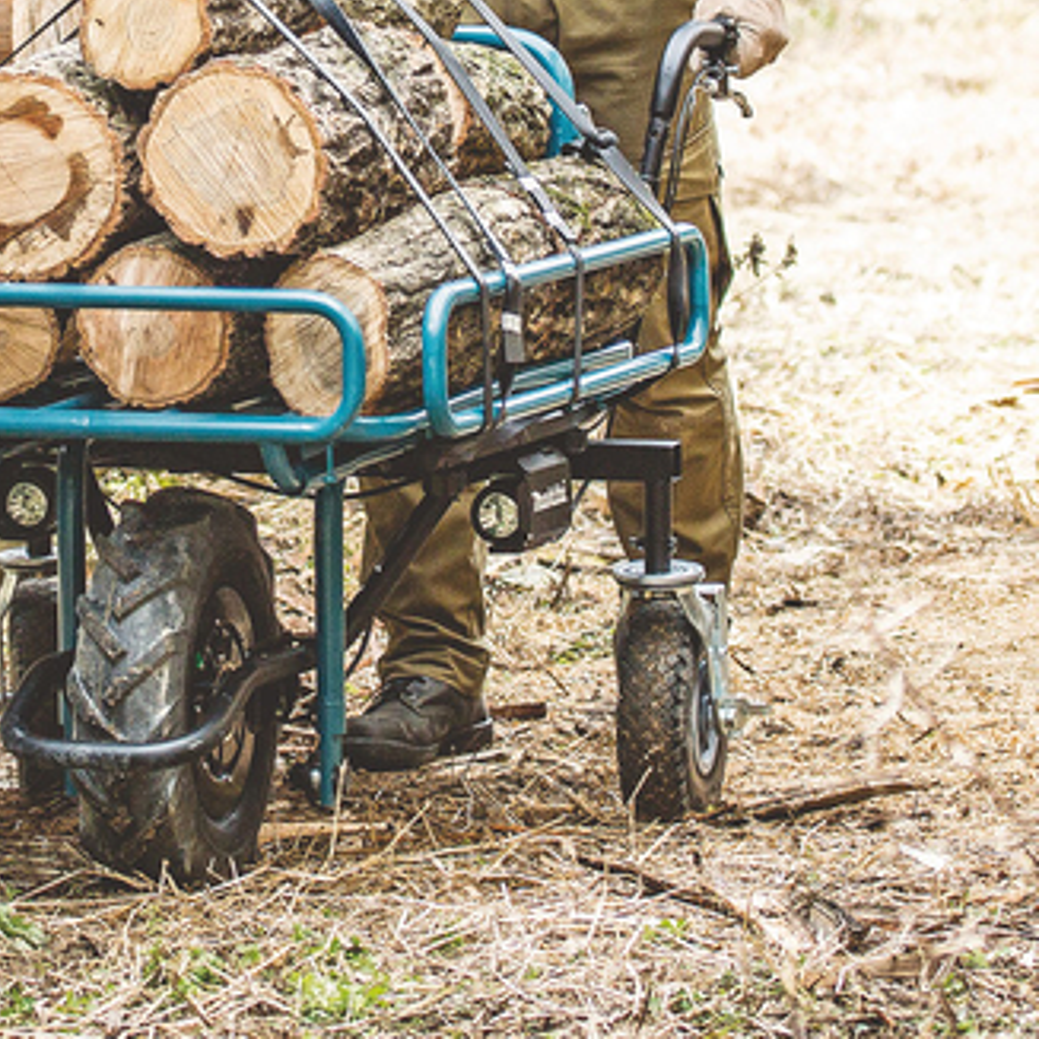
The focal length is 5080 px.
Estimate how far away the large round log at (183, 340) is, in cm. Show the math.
Edges: (75, 320), (261, 320)
Real span ≈ 21.7 cm
Span in pixels = 261 − 75 = 186 px
Distance from the camera = focal length × real span / span in pixels = 5080 × 21.7 / 186 = 592.7 cm
